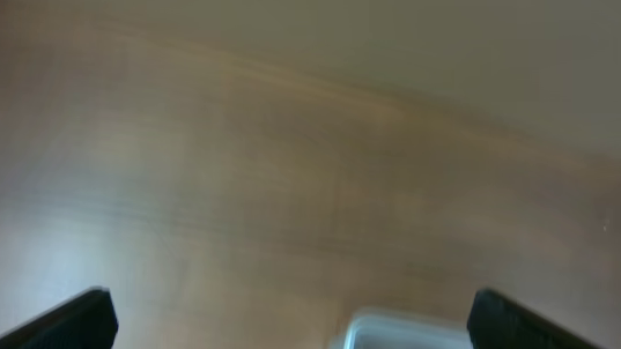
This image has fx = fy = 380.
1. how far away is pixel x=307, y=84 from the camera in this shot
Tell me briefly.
Depth: 52.3 centimeters.
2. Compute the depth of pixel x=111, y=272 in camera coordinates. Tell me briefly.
Around 36.3 centimeters.
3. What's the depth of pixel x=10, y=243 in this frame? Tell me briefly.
35.3 centimeters, roughly.
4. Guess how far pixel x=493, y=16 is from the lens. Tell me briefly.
Pixel x=493, y=16 sits about 40.1 centimeters away.
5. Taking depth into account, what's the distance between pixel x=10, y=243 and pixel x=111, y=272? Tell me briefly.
About 10.1 centimeters.
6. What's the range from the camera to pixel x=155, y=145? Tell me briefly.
It's roughly 43.5 centimeters from the lens.
